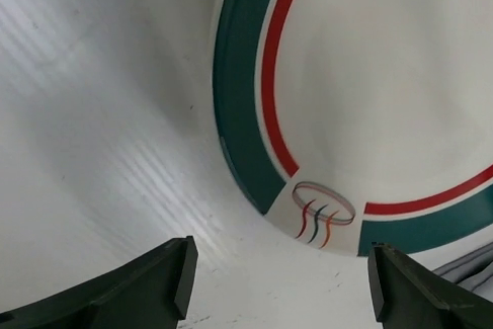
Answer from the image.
To line the gripper up with the plate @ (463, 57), it needs to move 80mm right.
Counting only the direction the gripper points, the plate is ahead of the jaw tips by 82mm.
